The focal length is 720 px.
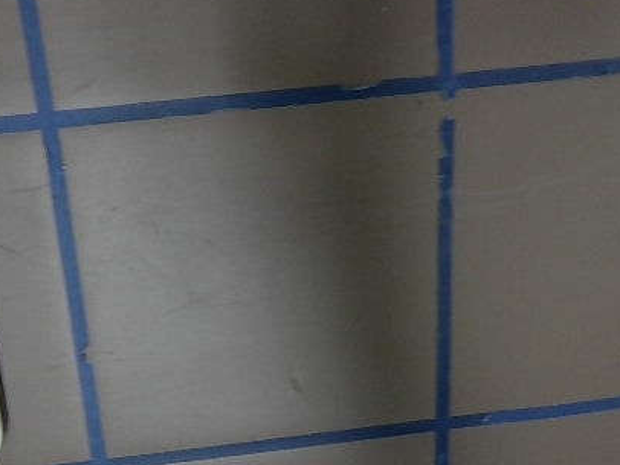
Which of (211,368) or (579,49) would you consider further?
(211,368)

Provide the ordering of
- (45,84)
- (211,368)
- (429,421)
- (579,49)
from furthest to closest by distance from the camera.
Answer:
(429,421)
(211,368)
(579,49)
(45,84)

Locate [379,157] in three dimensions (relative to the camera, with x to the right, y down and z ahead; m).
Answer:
(0.044, -0.047, 0.453)

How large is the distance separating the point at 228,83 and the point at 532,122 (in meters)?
0.192

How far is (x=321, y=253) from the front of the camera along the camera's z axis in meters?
0.470

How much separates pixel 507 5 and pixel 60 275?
0.322 m

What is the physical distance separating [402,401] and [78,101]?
30.1 centimetres

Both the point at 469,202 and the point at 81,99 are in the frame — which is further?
the point at 469,202

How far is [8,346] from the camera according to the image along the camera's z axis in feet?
1.520

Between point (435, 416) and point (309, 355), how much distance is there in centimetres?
10.8

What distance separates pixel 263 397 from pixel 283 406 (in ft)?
0.054

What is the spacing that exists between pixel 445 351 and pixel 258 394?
134mm

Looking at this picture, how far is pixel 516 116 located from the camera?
45.5cm

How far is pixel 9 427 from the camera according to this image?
0.484 meters

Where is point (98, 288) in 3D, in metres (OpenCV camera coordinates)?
(-0.138, 0.037, 0.458)

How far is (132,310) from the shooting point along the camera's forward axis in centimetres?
46.6

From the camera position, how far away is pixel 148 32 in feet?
1.339

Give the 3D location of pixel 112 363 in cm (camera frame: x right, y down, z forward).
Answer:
(-13.4, 8.9, 47.8)

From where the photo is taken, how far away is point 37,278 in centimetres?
45.0

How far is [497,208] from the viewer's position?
475 mm

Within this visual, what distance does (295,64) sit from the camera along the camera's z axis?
1.397 ft

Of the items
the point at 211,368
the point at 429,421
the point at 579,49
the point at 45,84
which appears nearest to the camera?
the point at 45,84

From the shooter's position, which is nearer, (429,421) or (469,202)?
(469,202)
